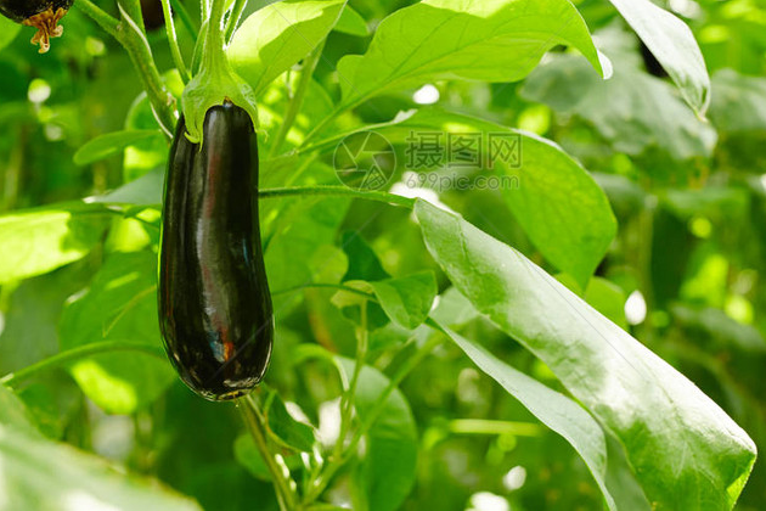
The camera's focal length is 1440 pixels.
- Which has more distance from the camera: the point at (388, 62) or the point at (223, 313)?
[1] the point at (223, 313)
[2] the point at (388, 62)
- 2
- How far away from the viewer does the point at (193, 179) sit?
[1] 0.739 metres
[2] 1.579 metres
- 1
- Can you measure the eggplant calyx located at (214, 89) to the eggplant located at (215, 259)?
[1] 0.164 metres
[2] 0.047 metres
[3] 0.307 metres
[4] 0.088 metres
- 4
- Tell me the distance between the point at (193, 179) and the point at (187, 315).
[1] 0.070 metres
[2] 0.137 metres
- 1
